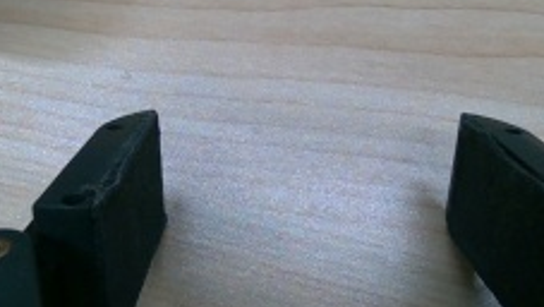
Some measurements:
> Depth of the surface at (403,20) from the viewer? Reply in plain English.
Relative to the camera, the surface at (403,20) sits at a depth of 13.3 cm.
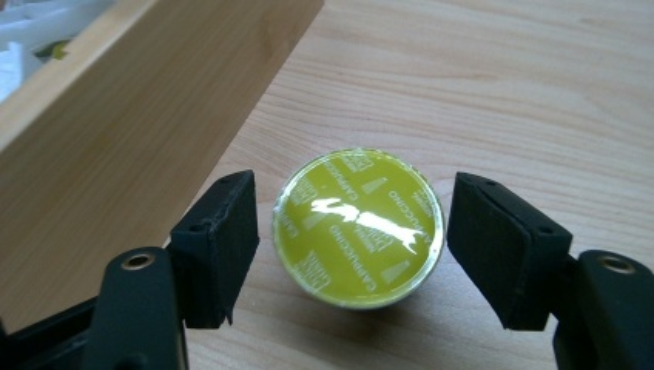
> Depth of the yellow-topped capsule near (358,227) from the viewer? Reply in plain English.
Relative to the camera, the yellow-topped capsule near (358,227) sits at a depth of 10.3 cm.
